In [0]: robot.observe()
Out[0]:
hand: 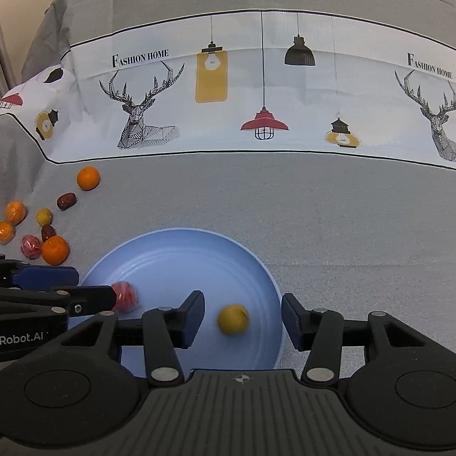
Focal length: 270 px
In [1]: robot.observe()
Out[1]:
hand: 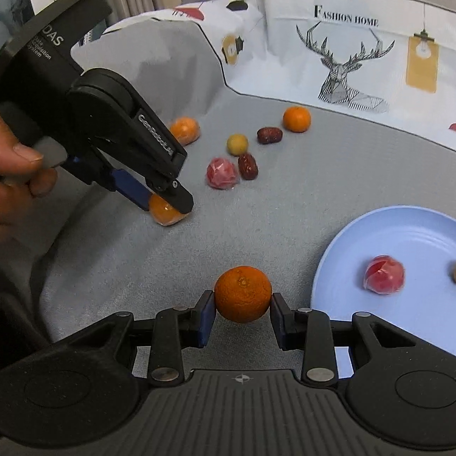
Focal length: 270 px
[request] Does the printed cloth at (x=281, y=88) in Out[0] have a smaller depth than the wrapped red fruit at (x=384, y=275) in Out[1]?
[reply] No
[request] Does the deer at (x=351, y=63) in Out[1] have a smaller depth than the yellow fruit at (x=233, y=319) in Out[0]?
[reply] No
